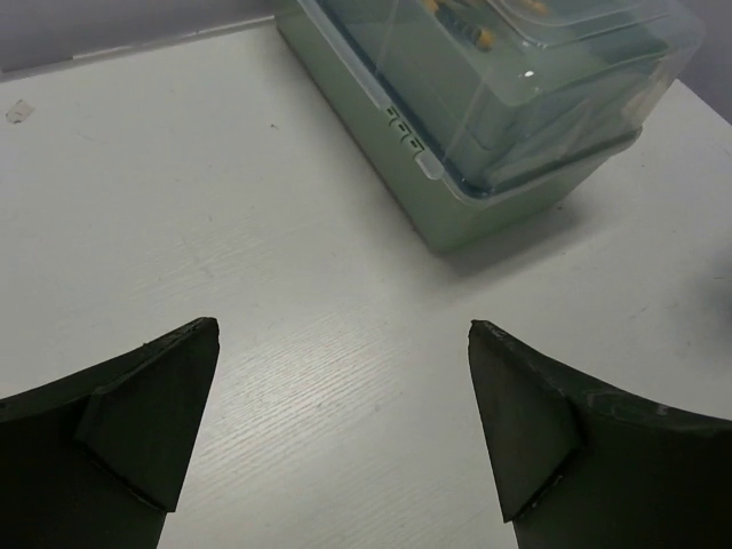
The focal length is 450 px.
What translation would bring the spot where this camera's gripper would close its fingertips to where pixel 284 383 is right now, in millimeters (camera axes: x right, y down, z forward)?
(-56, 72, 228)

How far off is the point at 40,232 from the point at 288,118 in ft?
0.907

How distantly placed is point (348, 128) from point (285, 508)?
0.393 m

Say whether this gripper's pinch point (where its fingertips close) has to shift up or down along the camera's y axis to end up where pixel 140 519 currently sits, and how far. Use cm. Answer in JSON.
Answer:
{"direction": "down", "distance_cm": 3.7}

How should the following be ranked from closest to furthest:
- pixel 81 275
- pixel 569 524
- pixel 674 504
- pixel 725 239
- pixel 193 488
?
pixel 674 504 < pixel 569 524 < pixel 193 488 < pixel 81 275 < pixel 725 239

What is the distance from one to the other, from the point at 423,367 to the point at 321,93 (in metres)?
0.348

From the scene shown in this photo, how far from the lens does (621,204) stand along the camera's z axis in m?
0.524

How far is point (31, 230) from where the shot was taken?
0.411 meters

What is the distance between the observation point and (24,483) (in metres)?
0.065

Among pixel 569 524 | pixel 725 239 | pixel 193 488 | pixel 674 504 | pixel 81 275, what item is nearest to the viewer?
pixel 674 504

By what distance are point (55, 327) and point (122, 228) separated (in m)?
0.107

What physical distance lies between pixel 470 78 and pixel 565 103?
7.2 centimetres

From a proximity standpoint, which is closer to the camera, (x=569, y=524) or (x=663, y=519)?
(x=663, y=519)

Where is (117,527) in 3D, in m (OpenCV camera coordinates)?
(-0.049, 0.050, 0.090)

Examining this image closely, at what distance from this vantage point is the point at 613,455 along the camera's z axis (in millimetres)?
64

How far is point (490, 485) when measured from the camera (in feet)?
1.186

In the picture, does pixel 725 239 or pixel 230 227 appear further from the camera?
pixel 725 239

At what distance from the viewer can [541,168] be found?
0.385m

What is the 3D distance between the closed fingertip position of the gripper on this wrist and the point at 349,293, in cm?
27.5

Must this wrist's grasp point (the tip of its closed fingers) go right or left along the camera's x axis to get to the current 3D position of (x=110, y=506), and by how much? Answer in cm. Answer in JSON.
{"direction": "left", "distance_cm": 4.3}

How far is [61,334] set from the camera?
0.372 metres

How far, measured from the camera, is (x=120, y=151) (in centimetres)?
46.3

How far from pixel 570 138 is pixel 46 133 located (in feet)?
1.669

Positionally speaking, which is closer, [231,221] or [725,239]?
[231,221]

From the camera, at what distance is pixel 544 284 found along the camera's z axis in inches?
18.03

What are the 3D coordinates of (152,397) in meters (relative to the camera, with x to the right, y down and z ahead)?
(-0.048, 0.028, 0.104)

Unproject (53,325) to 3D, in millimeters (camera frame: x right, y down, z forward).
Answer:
(-256, 39, 375)
